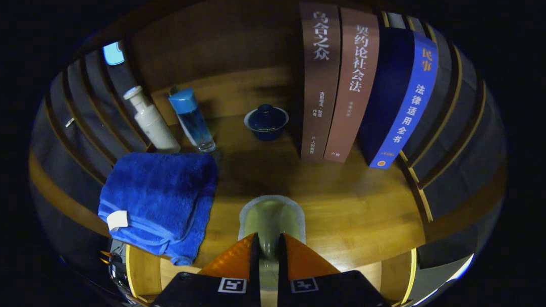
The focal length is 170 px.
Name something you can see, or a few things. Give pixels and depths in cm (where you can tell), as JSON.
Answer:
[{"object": "desk", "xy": [347, 207], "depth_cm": 19.9}, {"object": "pale green cup", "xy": [272, 222]}, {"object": "blue towel", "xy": [158, 200], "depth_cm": 15.7}]

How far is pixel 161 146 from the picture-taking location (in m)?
0.266

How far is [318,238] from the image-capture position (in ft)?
0.570

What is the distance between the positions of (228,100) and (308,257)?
35.3 centimetres

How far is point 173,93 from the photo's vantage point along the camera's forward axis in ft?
0.675

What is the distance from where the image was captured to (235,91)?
1.053 feet

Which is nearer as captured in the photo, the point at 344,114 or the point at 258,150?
the point at 344,114

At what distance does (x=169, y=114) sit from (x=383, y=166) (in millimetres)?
491

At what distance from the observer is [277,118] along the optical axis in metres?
0.270

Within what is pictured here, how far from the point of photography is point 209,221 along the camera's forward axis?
0.198m

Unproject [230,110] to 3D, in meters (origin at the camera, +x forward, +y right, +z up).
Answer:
(0.363, -0.096, 0.116)

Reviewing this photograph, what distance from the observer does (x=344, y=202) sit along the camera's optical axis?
20.5 centimetres

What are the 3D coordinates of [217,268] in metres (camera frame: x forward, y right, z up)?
(0.067, -0.032, -0.073)

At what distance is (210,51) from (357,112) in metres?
0.281

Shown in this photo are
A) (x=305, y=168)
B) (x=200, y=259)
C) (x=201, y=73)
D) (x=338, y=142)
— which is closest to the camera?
(x=200, y=259)

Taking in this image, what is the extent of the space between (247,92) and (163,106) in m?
0.220

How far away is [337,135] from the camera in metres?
0.213

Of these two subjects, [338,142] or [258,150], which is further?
[258,150]
